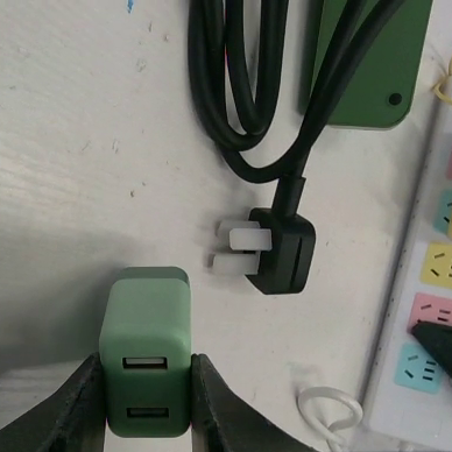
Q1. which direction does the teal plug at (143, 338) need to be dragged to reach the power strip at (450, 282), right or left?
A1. right

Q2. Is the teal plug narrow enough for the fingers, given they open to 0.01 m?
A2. no

